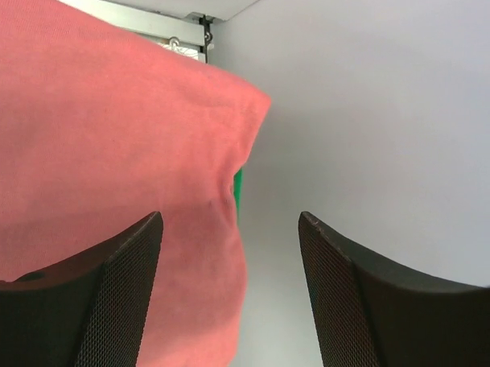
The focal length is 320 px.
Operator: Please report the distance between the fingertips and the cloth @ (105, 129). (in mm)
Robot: 75 mm
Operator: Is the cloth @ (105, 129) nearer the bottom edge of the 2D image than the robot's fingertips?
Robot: no
